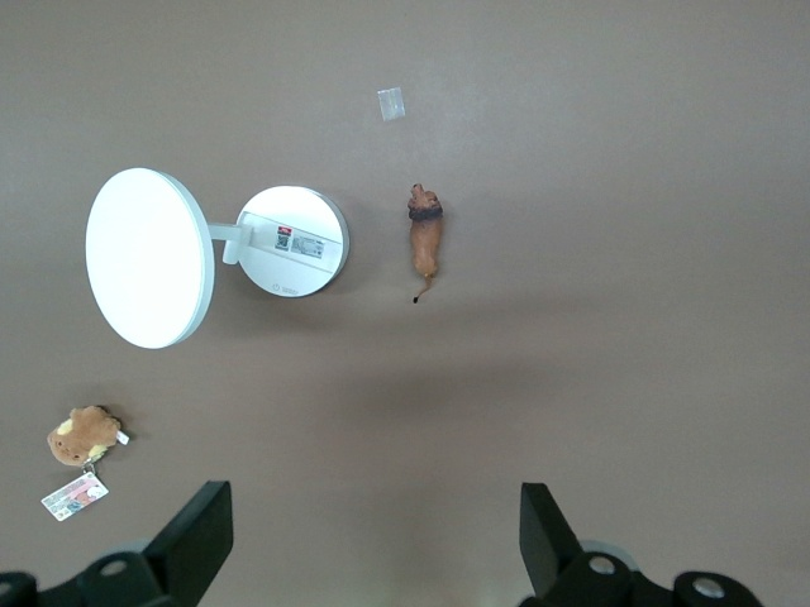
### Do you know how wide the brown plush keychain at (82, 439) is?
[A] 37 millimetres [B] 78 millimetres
[B]

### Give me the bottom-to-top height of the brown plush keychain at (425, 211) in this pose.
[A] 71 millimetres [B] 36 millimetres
[A]

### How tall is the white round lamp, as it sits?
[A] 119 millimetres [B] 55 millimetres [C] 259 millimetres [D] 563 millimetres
[C]

